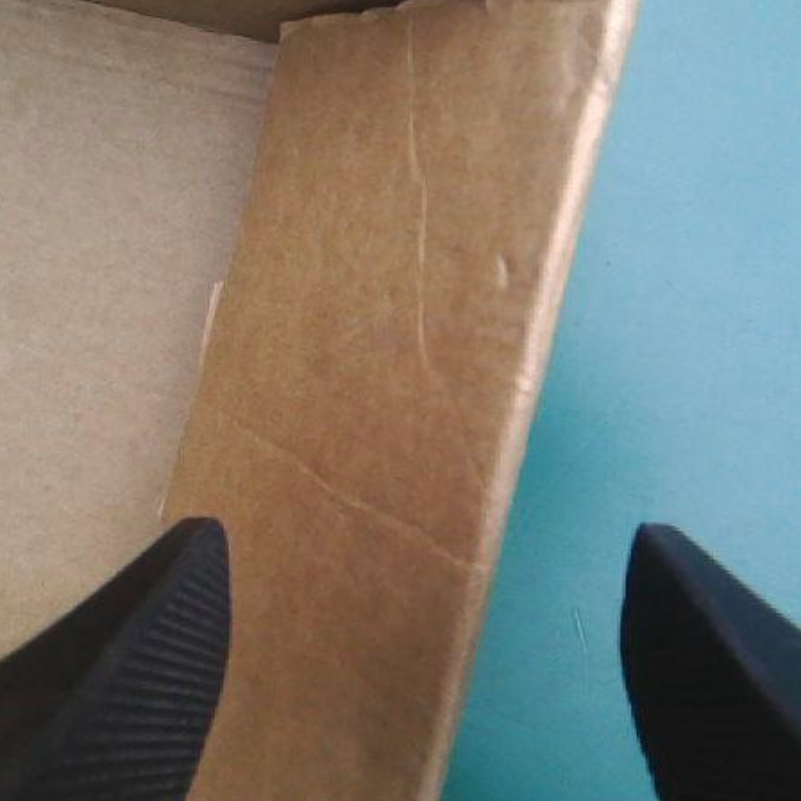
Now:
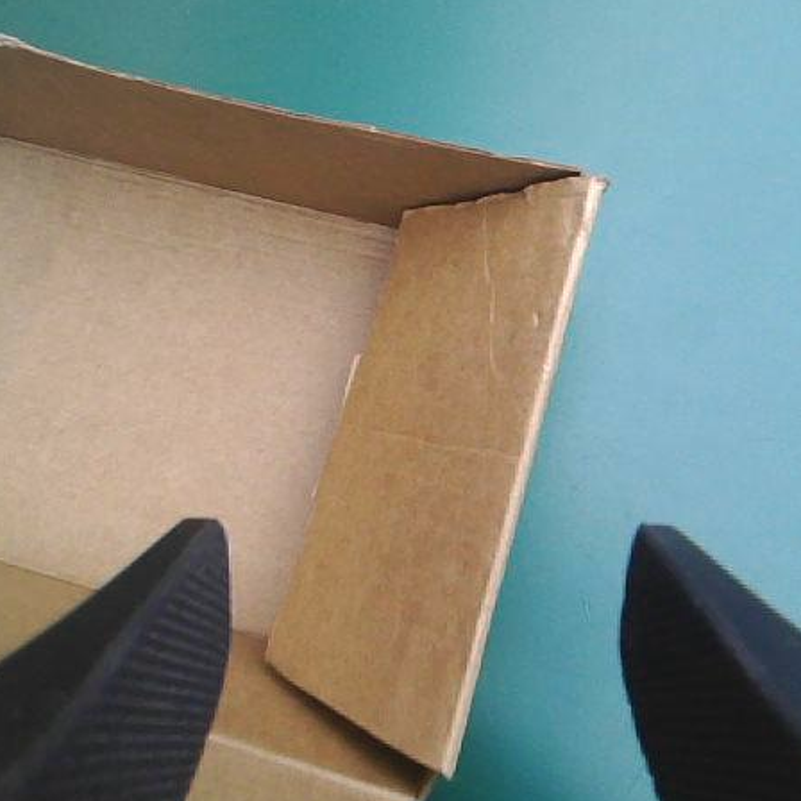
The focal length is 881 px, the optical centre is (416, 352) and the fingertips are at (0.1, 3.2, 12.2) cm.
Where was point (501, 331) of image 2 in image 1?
[438, 286]
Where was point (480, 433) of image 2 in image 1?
[400, 490]
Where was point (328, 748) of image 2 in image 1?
out of view
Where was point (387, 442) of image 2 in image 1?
[258, 454]
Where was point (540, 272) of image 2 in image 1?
[512, 170]
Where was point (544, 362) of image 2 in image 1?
[519, 370]
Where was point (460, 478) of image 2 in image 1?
[366, 570]
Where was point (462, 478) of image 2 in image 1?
[369, 571]
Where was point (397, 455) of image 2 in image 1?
[272, 484]
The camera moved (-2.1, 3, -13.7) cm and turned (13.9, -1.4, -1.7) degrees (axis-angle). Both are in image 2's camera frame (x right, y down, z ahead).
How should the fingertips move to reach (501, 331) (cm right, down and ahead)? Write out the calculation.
Same point in image 1: (438, 286)
Lens distortion: small
Corrected for the turn = (438, 286) rotated by (-13.9, 1.4, 1.7) degrees = (459, 502)
Parallax in y = 502 − 331 = 171 px
Pixels from centre = 502 − 352 = 150 px
Depth = (focal length × move down − pixels from centre × move ahead) / parallax = (881 × 3 − 150 × (-13.7)) / 171 = (2643 − (-2055)) / 171 = 4698 / 171 = 27.5 cm
Right of the camera = (x − centre x) × depth / focal length = (501 − 416) × 27.5 / 881 = 2.7 cm
Down from the camera = (y − centre y) × depth / focal length = (331 − 352) × 27.5 / 881 = -0.7 cm
Offset = (right, down, depth) − fingertips = (2.7, -0.7, 27.5) − (0.1, 3.2, 12.2) = (2.6, -3.9, 15.3) cm
Between the fingers? no
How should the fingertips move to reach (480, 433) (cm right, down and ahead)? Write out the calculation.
Same point in image 1: (400, 490)
Lens distortion: small
Corrected for the turn = (400, 490) rotated by (-13.9, 1.4, 1.7) degrees = (414, 722)
Parallax in y = 722 − 433 = 289 px
Pixels from centre = 722 − 352 = 370 px
Depth = (focal length × move down − pixels from centre × move ahead) / parallax = (881 × 3 − 370 × (-13.7)) / 289 = (2643 − (-5069)) / 289 = 7712 / 289 = 26.7 cm
Right of the camera = (x − centre x) × depth / focal length = (480 − 416) × 26.7 / 881 = 1.9 cm
Down from the camera = (y − centre y) × depth / focal length = (433 − 352) × 26.7 / 881 = 2.5 cm
Offset = (right, down, depth) − fingertips = (1.9, 2.5, 26.7) − (0.1, 3.2, 12.2) = (1.8, -0.7, 14.5) cm
Between the fingers? no
